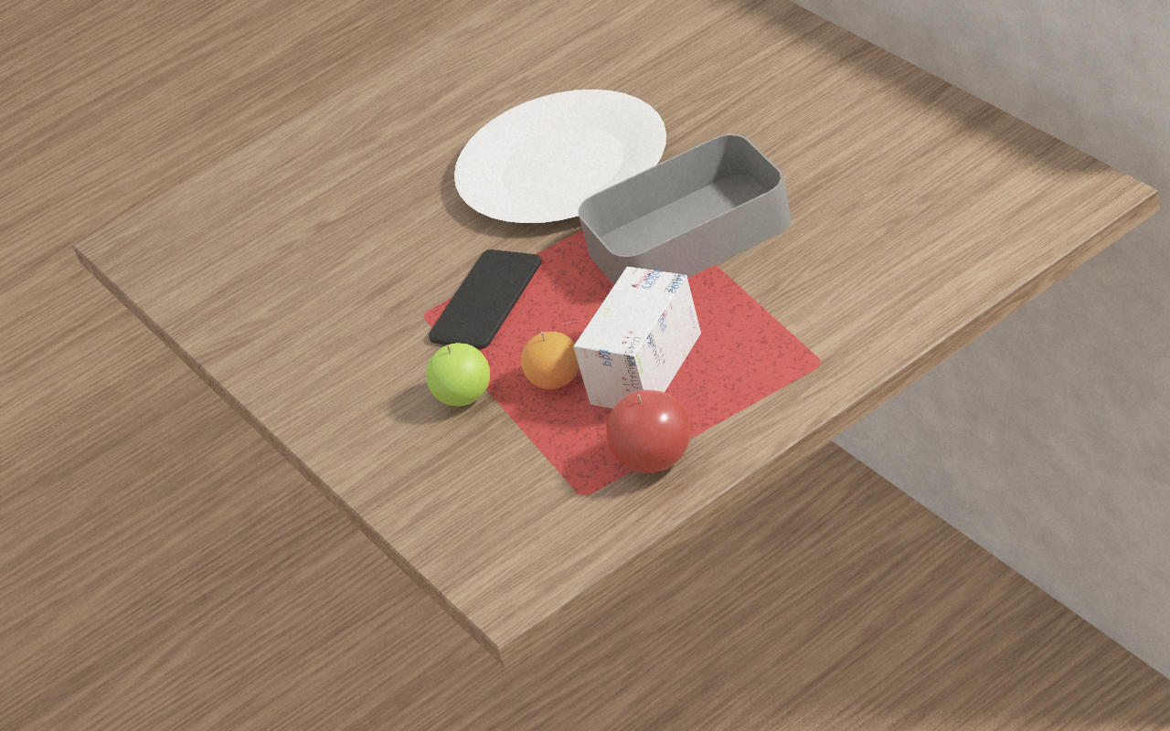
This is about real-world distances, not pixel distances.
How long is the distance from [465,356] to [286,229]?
1.416ft

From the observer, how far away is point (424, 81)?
9.477 ft

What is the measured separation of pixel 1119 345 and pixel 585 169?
2.196ft

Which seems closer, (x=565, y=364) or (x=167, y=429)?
(x=565, y=364)

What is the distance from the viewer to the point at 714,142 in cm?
256.9

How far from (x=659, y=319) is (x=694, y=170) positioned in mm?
308

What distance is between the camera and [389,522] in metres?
2.307

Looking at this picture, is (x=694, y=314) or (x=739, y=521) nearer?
(x=694, y=314)

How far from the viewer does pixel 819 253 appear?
247.2 centimetres

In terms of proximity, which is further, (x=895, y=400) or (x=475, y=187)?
(x=895, y=400)

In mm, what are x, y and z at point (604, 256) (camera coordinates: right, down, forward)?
(21, -116, 2488)

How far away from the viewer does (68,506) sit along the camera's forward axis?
387.3 cm

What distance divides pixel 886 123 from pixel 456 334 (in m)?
0.545

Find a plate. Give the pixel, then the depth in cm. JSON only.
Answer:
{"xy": [558, 153], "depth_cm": 270.4}

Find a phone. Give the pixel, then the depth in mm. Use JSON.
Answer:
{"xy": [485, 299], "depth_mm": 2525}

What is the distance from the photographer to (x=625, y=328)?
2.322 meters

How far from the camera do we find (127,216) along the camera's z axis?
2.811 meters

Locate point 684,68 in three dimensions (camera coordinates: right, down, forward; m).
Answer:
(0.118, -0.355, 2.786)

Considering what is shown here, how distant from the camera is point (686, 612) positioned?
3.392 metres
